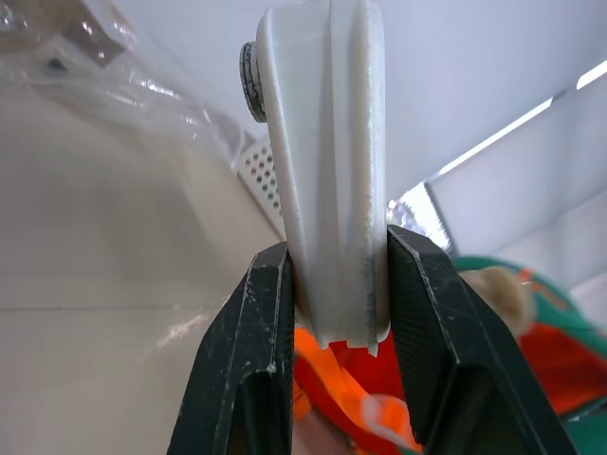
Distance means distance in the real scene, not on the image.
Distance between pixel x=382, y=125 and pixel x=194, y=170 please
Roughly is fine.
Roughly 42 centimeters.
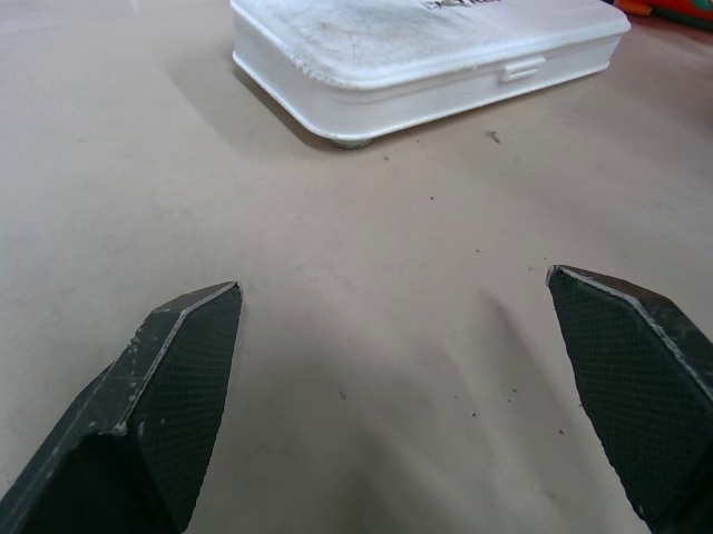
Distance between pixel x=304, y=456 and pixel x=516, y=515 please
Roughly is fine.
Roughly 5 centimeters.
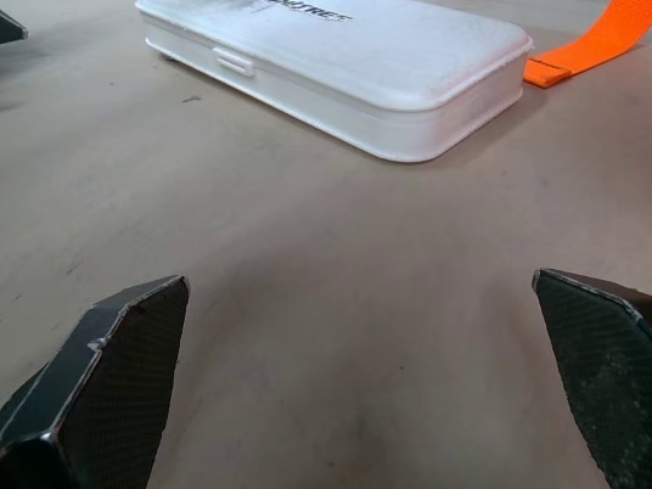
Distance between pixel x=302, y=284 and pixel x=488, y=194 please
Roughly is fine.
Roughly 7 centimeters.
